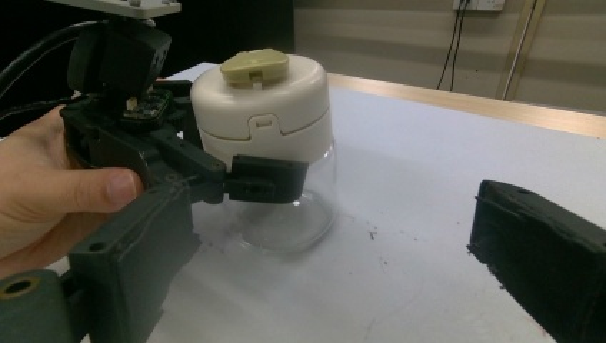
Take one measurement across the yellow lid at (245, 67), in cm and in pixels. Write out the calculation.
Real size: about 3.2 cm
Endpoints: (222, 71), (287, 62)
Size in pixels = sqrt((287 - 222)^2 + (71 - 62)^2) = 66 px
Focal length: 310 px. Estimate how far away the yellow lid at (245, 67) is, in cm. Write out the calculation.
Depth = focal length * real size / size in pixels = 310 * 3.2 / 66 = 15.0 cm
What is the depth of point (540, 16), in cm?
109.2
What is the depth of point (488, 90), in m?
1.313
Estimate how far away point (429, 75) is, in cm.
138.1
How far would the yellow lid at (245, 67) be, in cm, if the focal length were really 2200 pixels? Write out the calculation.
Depth = focal length * real size / size in pixels = 2200 * 3.2 / 66 = 106.7 cm
